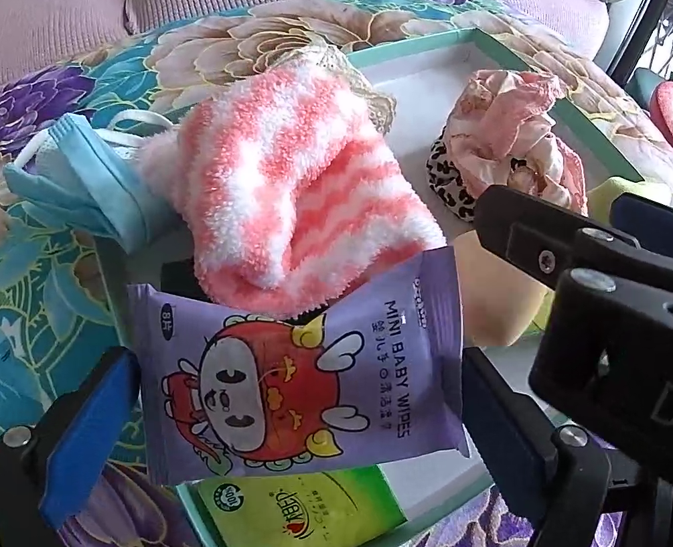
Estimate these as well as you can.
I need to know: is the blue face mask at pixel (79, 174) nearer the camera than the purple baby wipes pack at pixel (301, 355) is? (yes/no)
No.

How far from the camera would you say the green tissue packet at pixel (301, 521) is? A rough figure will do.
About 0.13 m.

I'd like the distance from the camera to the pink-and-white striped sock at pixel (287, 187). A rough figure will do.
About 0.13 m.

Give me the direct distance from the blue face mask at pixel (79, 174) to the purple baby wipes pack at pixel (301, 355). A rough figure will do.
About 0.12 m.

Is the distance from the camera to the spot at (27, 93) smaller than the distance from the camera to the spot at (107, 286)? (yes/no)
No.

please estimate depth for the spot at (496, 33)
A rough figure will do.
About 0.31 m.

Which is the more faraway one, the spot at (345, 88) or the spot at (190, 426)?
The spot at (345, 88).

